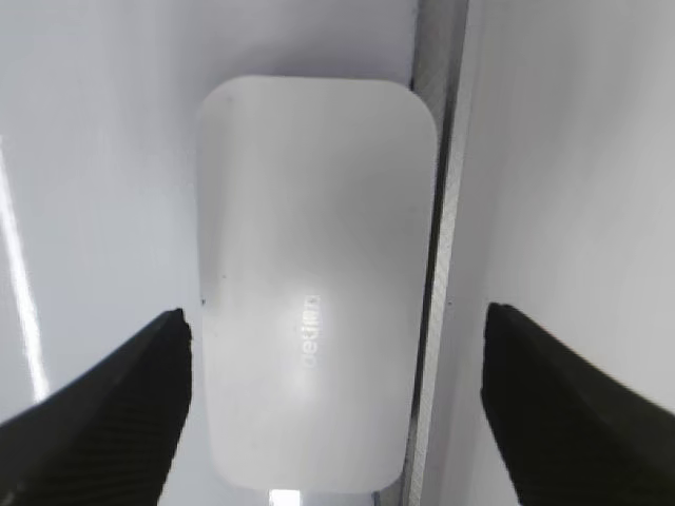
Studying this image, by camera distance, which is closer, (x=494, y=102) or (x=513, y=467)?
(x=513, y=467)

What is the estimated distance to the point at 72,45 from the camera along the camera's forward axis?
16.0 centimetres

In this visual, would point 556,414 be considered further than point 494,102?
No

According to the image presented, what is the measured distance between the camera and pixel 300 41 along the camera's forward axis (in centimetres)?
15.8

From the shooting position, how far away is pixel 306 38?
15.8 centimetres

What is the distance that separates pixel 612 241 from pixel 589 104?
5.0 centimetres

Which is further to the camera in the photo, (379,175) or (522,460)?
(379,175)

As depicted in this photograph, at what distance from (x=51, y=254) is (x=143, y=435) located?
11.7cm

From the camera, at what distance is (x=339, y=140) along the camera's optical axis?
0.134 metres

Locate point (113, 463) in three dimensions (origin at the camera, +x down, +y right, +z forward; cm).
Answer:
(3.6, -3.5, 8.1)

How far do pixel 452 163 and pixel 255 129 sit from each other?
0.073 m

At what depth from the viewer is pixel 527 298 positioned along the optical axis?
0.193 meters

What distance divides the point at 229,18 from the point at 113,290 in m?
0.103

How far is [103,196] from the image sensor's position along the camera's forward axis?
0.176 metres

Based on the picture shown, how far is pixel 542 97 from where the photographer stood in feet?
0.550

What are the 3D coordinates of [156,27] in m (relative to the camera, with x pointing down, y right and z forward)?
(-0.062, -0.055, 0.158)

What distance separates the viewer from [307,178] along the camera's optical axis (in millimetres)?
137
